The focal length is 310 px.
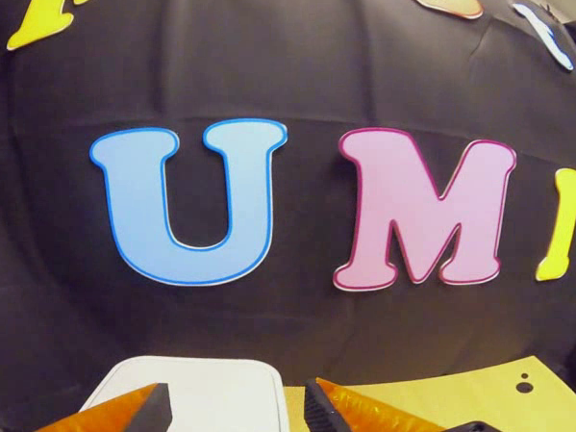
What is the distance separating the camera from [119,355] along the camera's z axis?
1.848 feet

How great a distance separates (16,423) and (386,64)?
1314mm

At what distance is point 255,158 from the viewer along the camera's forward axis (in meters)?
0.49

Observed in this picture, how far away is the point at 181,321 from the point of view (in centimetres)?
55.4

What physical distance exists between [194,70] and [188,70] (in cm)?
1.0

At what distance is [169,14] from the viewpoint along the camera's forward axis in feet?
1.43

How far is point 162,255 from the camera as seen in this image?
1.660 ft

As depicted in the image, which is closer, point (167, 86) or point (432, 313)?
point (167, 86)

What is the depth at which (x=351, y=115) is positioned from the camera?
494 mm

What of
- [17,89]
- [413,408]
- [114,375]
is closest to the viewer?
[114,375]

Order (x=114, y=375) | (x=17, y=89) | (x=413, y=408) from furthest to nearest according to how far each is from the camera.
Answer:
(x=413, y=408) → (x=17, y=89) → (x=114, y=375)

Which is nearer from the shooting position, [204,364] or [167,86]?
[204,364]

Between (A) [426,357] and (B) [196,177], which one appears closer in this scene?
(B) [196,177]

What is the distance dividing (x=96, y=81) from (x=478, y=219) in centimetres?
77.1

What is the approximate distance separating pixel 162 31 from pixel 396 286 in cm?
69.5

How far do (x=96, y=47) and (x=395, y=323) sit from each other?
2.834 ft

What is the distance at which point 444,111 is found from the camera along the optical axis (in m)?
0.50

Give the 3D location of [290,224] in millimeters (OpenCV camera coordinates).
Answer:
(5, 16, 512)

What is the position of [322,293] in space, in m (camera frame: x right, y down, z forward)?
(0.067, 0.160, 0.546)

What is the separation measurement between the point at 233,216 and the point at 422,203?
33.2 cm

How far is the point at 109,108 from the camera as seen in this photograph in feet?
1.48

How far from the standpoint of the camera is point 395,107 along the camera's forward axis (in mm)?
496

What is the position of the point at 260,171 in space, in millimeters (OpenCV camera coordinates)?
(-43, -81, 491)
